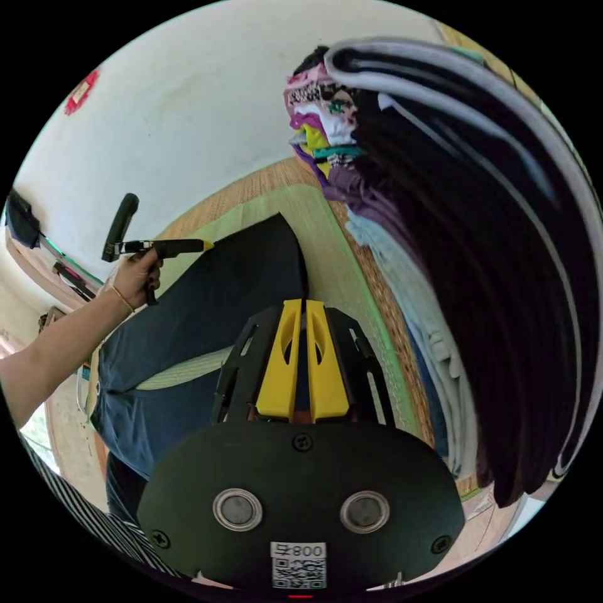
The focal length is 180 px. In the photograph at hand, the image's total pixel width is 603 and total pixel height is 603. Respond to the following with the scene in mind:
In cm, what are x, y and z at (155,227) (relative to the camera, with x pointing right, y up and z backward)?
(-79.5, 43.1, -67.7)

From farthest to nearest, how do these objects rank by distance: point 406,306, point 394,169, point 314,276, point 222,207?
point 222,207
point 314,276
point 406,306
point 394,169

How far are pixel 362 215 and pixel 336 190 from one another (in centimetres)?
5.3

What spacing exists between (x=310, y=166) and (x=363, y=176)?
28.8cm

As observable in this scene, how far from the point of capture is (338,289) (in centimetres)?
26.2

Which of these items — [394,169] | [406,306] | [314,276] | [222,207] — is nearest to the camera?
[394,169]

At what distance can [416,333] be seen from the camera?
0.17 metres

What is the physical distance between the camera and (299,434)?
0.154 ft

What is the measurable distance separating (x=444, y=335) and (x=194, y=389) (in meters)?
0.38

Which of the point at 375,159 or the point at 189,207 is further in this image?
the point at 189,207

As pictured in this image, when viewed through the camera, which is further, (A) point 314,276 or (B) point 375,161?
(A) point 314,276

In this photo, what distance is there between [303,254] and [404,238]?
19.1 cm

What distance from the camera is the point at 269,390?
65mm

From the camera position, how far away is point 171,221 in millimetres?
685

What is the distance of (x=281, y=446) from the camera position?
0.04 meters

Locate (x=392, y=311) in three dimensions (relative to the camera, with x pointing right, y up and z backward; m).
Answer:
(0.123, -0.005, -0.226)

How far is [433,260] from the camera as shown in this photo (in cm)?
12.1

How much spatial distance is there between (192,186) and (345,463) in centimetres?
94.9

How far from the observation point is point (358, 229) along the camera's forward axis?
0.815 ft

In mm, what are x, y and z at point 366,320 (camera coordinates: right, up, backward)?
(85, -16, -230)

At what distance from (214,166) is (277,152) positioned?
0.882 feet

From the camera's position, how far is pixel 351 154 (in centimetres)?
27.0

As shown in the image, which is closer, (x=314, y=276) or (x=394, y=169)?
(x=394, y=169)
